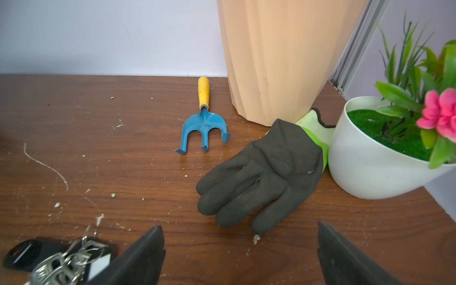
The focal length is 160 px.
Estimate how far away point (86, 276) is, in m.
0.138
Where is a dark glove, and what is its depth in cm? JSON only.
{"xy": [271, 174], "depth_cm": 19.6}
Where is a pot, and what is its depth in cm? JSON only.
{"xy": [372, 171], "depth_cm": 16.1}
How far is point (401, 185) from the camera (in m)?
0.156
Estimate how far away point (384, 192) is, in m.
0.172
